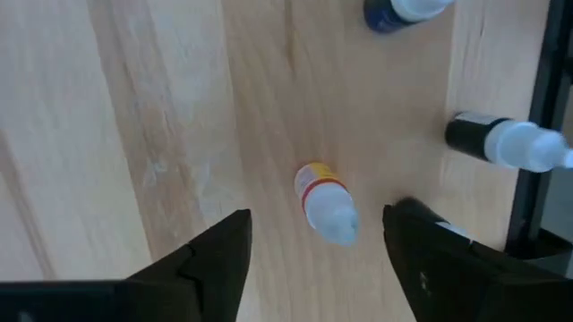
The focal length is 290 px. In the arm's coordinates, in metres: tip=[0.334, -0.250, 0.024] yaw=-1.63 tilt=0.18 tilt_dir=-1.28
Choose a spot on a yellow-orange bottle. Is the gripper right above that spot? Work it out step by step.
Yellow-orange bottle: at (324, 205)
Going straight down, the gripper lands at: (315, 214)
Offset right in the picture ≈ -0.001 m
Offset up in the picture ≈ 0.010 m
Picture right, in the arm's axes = (cos(yaw), sin(yaw)) = (cos(-1.63), sin(-1.63)) = (-0.059, -0.998)
Picture up, in the arm's axes = (-sin(yaw), cos(yaw)) = (0.998, -0.059)
Move = offset right · picture right + offset up · picture up = -0.001 · (-0.059, -0.998) + 0.010 · (0.998, -0.059) = (0.010, 0.000) m
Goal = tip + move = (0.334, -0.250) + (0.010, 0.000) = (0.344, -0.250) m
Distance to move = √(0.010² + 0.000²) = 0.010 m
Lined up (within 0.02 m)? 0.010 < 0.02, so yes
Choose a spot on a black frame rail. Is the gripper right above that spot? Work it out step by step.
Black frame rail: at (537, 106)
Going straight down, the gripper lands at: (315, 214)
Offset right in the picture ≈ 0.114 m
Offset up in the picture ≈ 0.037 m
Picture right, in the arm's axes = (cos(yaw), sin(yaw)) = (cos(-1.63), sin(-1.63)) = (-0.059, -0.998)
Picture up, in the arm's axes = (-sin(yaw), cos(yaw)) = (0.998, -0.059)
Move = offset right · picture right + offset up · picture up = 0.114 · (-0.059, -0.998) + 0.037 · (0.998, -0.059) = (0.030, -0.116) m
Goal = tip + move = (0.334, -0.250) + (0.030, -0.116) = (0.364, -0.366) m
Distance to move = √(0.030² + (-0.116)²) = 0.120 m
Lined up (within 0.02 m)? 0.120 ≥ 0.02, so no
